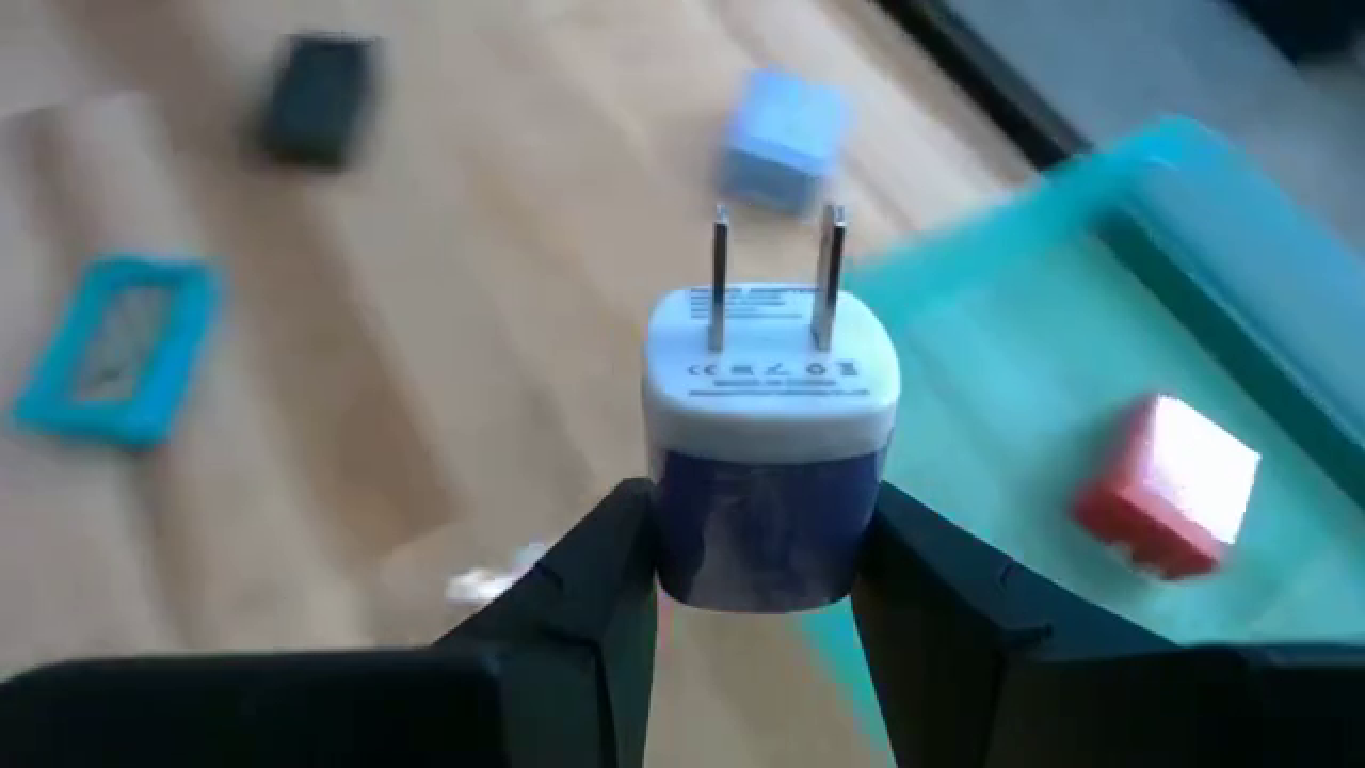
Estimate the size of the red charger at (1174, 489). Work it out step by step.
True size ≈ 6.0 cm
Edges: (1133, 555), (1216, 425)
Size in the image = √((1216 − 1133)² + (555 − 425)²) = 154 px
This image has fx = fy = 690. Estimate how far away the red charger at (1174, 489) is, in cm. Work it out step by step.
Depth = focal length × true size / size in the image = 690 × 6.0 / 154 = 26.9 cm
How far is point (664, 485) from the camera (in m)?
0.08
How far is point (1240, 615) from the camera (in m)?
0.27
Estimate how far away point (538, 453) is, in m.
0.24
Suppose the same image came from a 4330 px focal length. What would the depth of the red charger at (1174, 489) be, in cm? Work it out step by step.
Depth = focal length × true size / size in the image = 4330 × 6.0 / 154 = 168.7 cm
